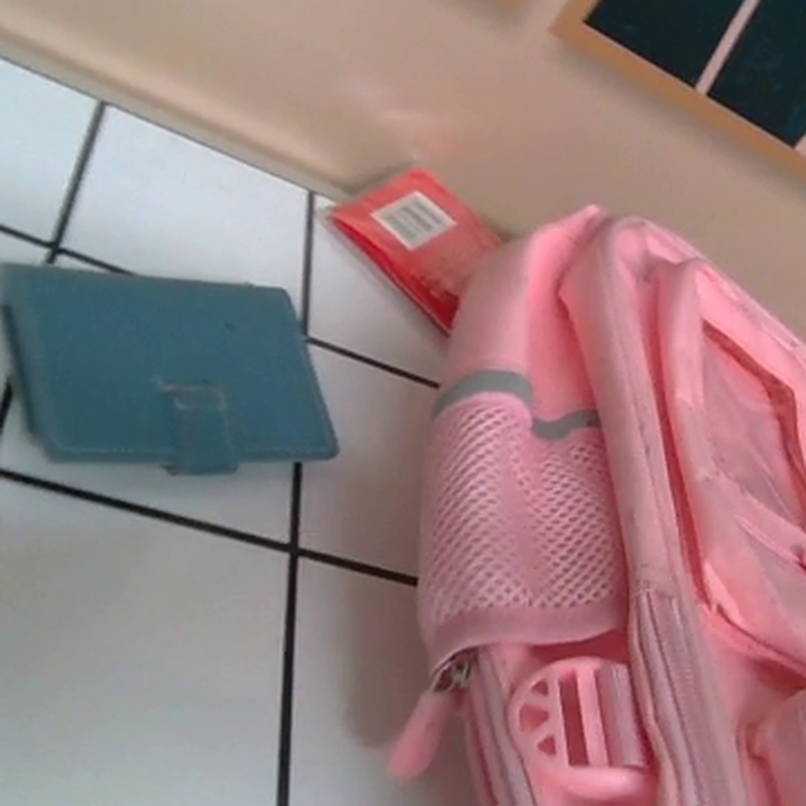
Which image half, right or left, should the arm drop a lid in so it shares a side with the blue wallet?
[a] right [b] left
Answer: [b] left
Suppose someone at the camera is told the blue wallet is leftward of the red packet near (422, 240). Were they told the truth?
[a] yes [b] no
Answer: [a] yes
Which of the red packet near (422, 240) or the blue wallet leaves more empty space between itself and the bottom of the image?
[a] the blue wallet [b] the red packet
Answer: [b] the red packet
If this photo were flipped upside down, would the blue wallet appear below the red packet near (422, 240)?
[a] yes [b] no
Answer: [b] no
